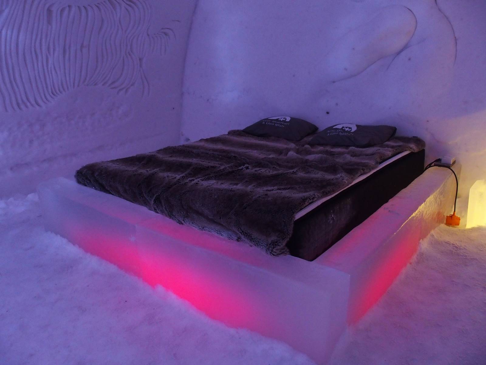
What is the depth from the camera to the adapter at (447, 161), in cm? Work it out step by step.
Opposite edges: (437, 158), (455, 163)
Physical size across the view ≈ 16.0 cm
Size in pixels = √((455 − 437)² + (163 − 158)²) = 19 px
Focal length ≈ 390 px
Depth = focal length × physical size / size in pixels = 390 × 16.0 / 19 = 328.4 cm
